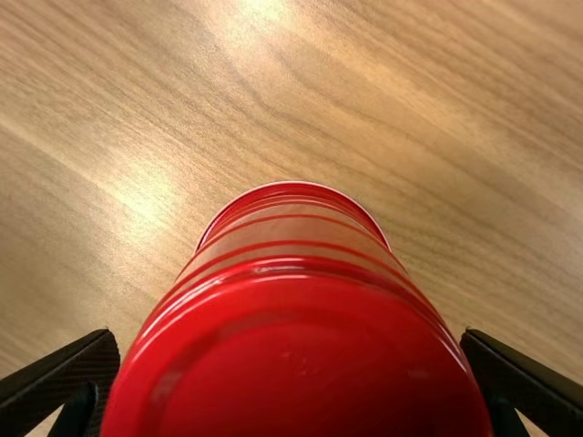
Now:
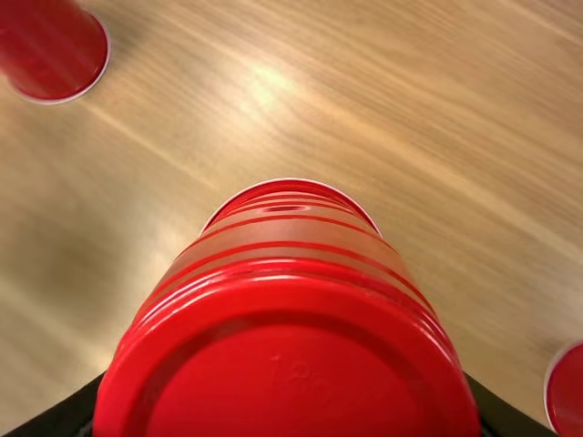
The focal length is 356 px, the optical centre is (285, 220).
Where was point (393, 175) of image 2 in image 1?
[469, 192]
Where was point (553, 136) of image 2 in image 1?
out of view
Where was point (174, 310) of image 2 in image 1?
on the gripper
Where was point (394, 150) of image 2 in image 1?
[474, 145]
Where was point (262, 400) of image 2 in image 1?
moved
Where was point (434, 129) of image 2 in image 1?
[551, 104]
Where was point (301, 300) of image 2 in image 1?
moved
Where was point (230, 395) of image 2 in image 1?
moved
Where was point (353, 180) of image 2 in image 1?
[397, 202]
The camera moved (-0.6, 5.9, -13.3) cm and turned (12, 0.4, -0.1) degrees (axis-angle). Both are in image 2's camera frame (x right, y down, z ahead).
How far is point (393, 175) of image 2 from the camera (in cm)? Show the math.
Same point in image 1: (469, 192)
Lens distortion: small
Without the rotation = (469, 192) rotated by (-12, -0.4, 0.1) degrees = (467, 267)
Parallax in y = 267 - 175 = 92 px
Pixels from centre = 267 - 220 = 47 px
Depth = (focal length * move down - pixels from centre * move ahead) / parallax = (356 * 5.9 - 47 * (-13.3)) / 92 = (2100.4 - (-625.1)) / 92 = 2725.5 / 92 = 29.6 cm
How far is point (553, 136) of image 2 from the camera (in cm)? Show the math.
Same point in image 1: out of view, so can't triangulate
Depth by eye: about 29.9 cm
